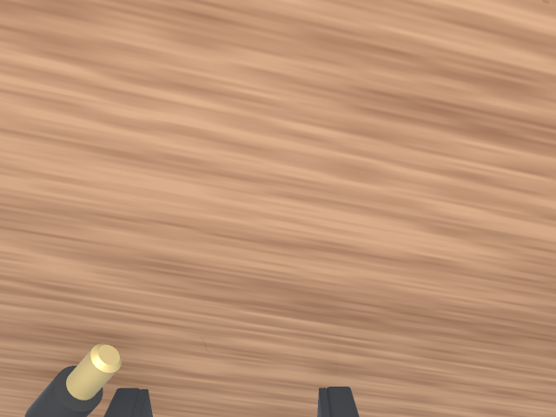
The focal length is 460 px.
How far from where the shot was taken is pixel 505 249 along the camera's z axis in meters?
0.110

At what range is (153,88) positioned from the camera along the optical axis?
90 millimetres

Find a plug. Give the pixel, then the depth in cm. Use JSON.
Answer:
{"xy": [78, 386], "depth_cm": 11.1}

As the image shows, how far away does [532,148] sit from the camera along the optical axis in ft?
0.323

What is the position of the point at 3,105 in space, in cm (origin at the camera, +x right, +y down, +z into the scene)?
(-5.4, -2.0, 9.1)

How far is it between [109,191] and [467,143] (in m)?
0.077

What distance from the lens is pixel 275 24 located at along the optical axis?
0.281 ft

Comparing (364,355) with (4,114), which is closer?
(4,114)

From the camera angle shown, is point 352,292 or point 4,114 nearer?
point 4,114

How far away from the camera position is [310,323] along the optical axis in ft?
0.387

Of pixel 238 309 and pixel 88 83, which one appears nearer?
pixel 88 83

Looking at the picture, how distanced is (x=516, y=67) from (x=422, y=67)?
1.9 centimetres

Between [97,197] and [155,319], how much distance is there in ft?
0.114

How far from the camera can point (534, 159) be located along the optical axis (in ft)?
0.327

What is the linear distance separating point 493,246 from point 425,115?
0.124 feet

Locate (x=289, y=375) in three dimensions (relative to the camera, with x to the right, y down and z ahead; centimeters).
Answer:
(0.3, 4.5, 12.6)

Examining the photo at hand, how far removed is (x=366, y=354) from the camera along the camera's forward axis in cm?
12.3

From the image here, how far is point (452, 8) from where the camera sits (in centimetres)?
8.6
